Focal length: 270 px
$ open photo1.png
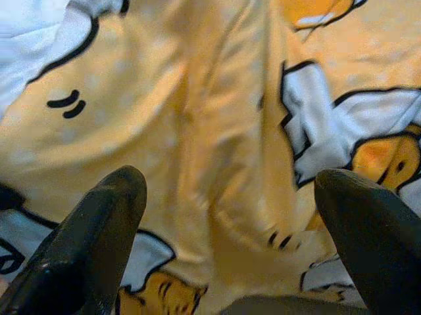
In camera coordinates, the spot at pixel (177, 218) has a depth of 263 millimetres.
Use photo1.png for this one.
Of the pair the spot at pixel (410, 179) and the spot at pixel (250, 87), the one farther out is the spot at pixel (410, 179).
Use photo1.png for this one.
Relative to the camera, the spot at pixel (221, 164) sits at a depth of 240 millimetres.
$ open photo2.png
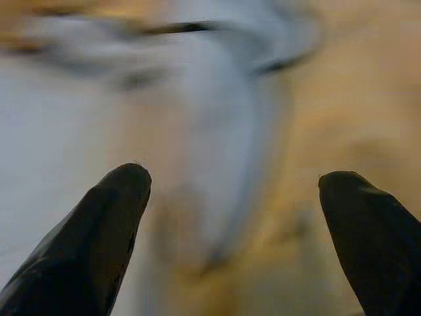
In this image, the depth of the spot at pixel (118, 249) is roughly 75 millimetres.
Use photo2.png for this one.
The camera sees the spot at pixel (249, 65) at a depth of 162 millimetres.
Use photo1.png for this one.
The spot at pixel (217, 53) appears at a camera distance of 233 millimetres.
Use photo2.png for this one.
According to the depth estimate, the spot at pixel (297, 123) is 156 millimetres from the camera.
